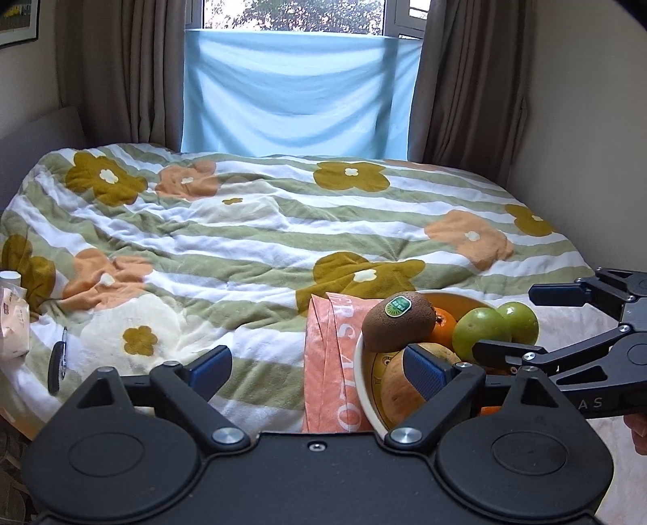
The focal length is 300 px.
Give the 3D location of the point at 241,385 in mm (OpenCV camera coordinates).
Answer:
(-120, 166, 446)

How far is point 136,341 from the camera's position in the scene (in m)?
0.459

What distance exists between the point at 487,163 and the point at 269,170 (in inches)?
43.70

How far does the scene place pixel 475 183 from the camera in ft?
3.648

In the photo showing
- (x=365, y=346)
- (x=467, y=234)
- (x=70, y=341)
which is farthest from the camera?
(x=467, y=234)

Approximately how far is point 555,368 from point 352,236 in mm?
666

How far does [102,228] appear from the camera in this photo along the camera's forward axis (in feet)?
2.238

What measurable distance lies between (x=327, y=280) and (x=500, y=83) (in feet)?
4.370

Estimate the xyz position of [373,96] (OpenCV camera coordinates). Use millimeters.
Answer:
(275, -892, 1245)

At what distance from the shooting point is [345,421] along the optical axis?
21.9 cm

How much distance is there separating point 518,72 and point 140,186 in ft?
5.627

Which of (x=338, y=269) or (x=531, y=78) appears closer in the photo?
(x=338, y=269)

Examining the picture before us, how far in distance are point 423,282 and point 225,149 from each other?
3.892ft

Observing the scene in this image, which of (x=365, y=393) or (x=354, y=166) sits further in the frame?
(x=354, y=166)

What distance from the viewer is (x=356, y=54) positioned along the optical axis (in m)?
1.098

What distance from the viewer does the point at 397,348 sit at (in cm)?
22.9

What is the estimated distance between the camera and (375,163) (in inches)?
42.94

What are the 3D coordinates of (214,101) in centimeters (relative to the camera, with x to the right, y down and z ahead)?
(-48.3, -84.9, 118.4)

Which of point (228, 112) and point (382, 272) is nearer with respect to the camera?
point (382, 272)

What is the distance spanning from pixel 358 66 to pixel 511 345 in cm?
144.0

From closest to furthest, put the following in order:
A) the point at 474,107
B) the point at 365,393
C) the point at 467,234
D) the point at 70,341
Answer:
the point at 365,393, the point at 70,341, the point at 467,234, the point at 474,107

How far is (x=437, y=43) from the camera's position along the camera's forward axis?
92.2 cm

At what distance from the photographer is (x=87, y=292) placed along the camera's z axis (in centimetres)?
53.7
